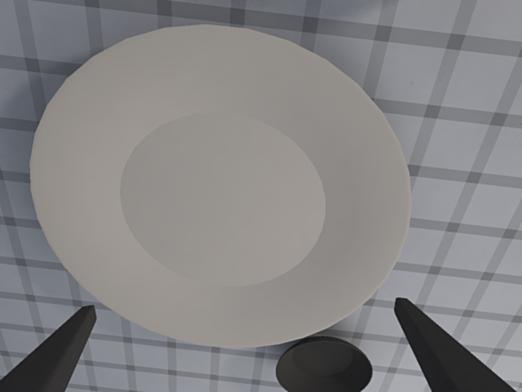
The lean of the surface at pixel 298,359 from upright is 90°.
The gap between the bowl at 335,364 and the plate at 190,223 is 0.6 cm.
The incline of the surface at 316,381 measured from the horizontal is 43°.
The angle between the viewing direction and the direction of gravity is 32°.
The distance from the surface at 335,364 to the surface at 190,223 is 19.8 cm.
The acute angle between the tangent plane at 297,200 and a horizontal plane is 0°.
